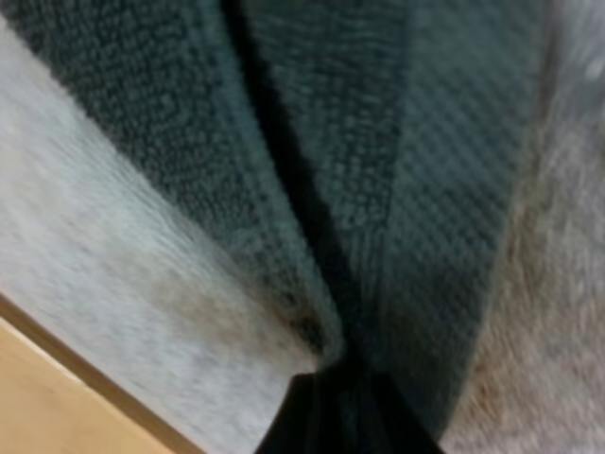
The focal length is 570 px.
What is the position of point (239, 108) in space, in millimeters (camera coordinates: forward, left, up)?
(107, 13, 24)

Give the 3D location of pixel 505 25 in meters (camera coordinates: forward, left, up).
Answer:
(0.090, -0.030, 0.033)

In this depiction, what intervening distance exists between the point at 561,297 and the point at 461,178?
0.031 metres

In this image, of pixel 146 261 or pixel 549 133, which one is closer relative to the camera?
pixel 549 133

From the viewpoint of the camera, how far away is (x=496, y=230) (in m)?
0.106

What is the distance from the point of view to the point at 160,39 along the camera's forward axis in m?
0.105

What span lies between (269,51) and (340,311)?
0.173 feet

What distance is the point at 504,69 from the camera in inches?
3.66

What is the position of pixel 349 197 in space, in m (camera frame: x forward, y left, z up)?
(0.109, -0.008, 0.007)

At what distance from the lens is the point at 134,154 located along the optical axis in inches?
4.69

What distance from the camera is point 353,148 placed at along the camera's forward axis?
0.104 metres

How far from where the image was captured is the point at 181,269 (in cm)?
13.1

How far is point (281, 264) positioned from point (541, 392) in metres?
0.061

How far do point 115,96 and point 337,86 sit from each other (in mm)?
45

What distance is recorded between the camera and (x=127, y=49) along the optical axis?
0.352 feet

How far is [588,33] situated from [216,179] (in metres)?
0.070

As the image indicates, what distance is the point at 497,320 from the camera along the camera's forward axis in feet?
0.381

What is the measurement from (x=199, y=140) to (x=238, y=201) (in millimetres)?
14

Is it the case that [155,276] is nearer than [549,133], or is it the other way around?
[549,133]

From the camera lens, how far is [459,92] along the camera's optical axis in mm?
96
